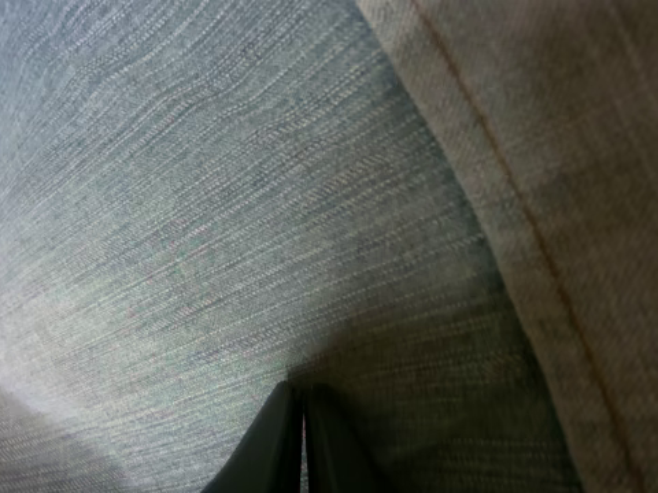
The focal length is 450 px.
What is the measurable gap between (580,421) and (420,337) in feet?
0.092

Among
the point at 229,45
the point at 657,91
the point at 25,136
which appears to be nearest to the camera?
the point at 657,91

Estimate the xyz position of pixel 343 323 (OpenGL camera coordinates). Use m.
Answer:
(0.003, -0.015, -0.089)

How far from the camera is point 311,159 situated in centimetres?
8.8

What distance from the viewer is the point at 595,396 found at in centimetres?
7.2

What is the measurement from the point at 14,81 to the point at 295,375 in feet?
0.367

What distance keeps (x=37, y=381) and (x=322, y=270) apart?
0.105 meters

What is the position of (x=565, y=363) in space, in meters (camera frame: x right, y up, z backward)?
(0.038, -0.019, -0.074)

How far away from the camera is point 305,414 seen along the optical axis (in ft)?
0.279

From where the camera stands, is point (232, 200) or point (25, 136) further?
point (25, 136)

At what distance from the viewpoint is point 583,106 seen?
0.228 ft

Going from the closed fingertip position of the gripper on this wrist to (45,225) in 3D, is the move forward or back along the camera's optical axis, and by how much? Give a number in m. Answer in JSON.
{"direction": "forward", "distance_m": 0.025}

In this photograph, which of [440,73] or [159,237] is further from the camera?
[159,237]

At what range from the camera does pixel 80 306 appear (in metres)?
0.117

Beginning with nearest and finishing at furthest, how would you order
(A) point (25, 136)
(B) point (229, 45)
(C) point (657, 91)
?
(C) point (657, 91)
(B) point (229, 45)
(A) point (25, 136)

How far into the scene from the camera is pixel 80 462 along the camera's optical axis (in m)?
0.129

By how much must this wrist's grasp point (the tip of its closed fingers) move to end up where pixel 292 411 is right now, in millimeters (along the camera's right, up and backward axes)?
(-1, 4, 14)

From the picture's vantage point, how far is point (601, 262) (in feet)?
0.231

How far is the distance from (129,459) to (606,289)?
12.2 centimetres

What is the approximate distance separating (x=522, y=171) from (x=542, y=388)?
3.6cm

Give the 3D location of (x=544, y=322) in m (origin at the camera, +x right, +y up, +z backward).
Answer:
(0.035, -0.012, -0.075)

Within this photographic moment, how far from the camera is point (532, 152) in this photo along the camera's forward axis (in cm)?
7.2

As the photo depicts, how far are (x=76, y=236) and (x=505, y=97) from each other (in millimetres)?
108

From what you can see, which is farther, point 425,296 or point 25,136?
point 25,136

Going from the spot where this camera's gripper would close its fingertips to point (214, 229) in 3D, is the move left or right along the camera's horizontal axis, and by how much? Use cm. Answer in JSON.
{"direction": "left", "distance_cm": 2.0}

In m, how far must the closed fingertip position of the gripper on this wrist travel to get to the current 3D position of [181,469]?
0.043

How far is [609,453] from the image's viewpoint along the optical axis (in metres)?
0.072
